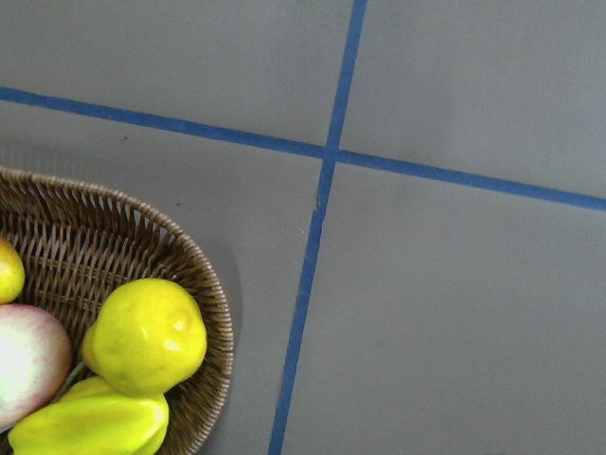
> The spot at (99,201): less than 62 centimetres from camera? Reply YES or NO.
YES
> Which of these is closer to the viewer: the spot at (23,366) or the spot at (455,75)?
the spot at (23,366)
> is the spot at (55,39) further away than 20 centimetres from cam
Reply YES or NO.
YES
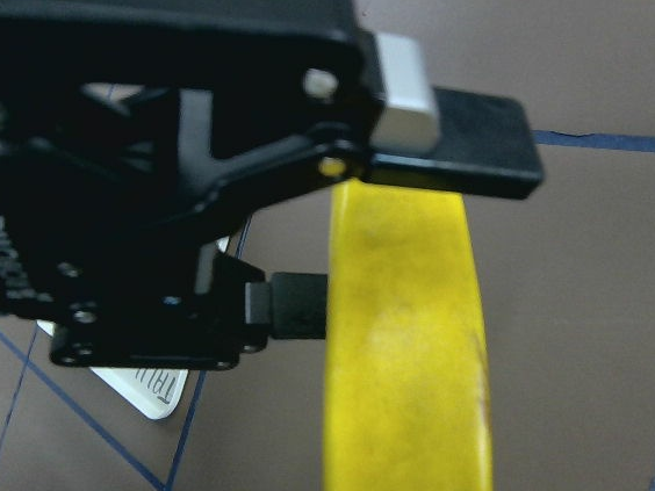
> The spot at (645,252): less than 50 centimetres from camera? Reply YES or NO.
YES
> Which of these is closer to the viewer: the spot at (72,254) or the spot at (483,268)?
the spot at (72,254)
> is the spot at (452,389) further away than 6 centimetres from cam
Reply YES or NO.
YES
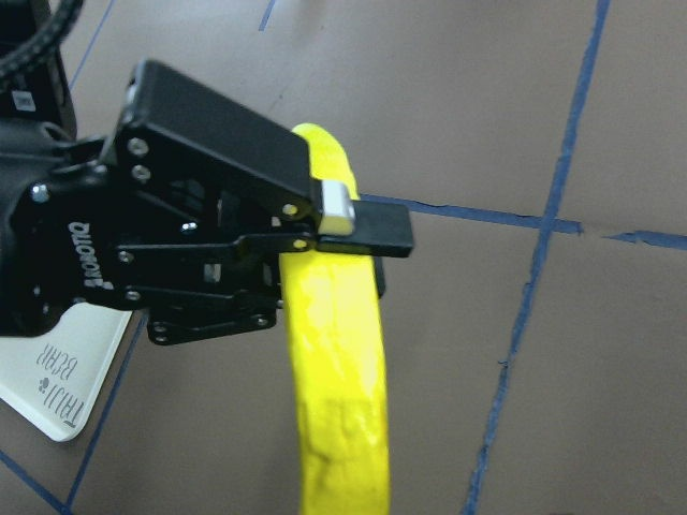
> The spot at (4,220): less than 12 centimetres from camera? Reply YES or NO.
NO
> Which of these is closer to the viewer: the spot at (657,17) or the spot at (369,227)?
the spot at (369,227)
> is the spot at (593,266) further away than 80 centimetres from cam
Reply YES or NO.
NO
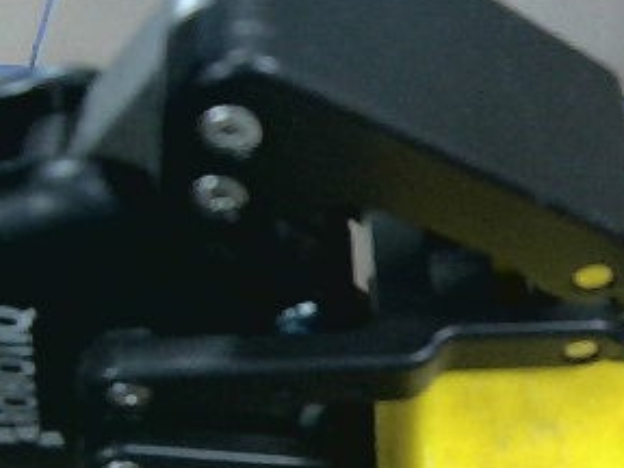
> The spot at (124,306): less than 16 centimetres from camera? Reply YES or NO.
YES
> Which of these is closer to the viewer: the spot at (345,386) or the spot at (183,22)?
the spot at (183,22)
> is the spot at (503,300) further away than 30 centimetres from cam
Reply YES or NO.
NO
